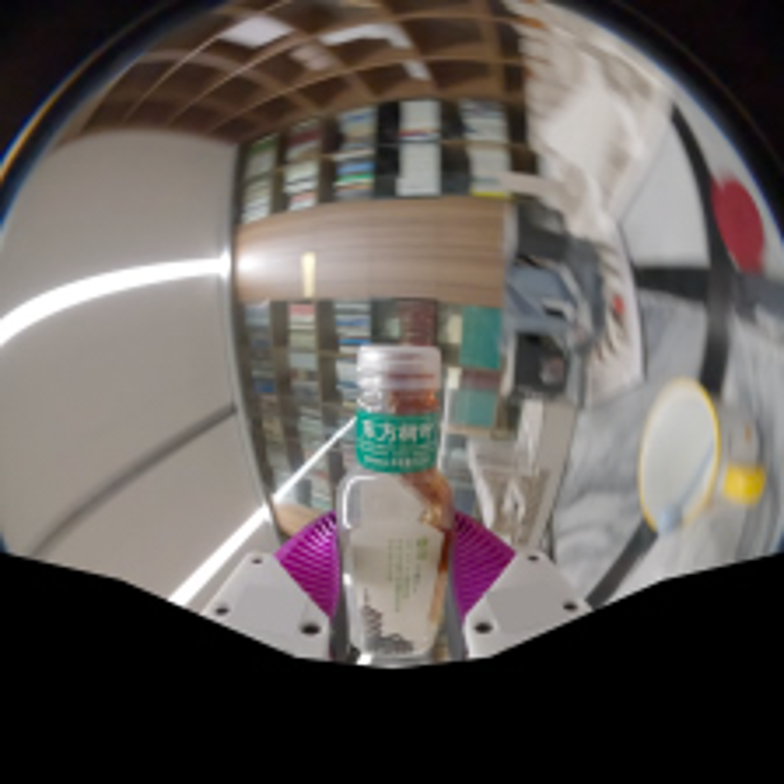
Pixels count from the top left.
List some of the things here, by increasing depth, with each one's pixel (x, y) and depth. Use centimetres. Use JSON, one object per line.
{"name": "bookshelf", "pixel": [421, 145], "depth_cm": 164.7}
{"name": "bookshelf", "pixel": [302, 355], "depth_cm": 255.1}

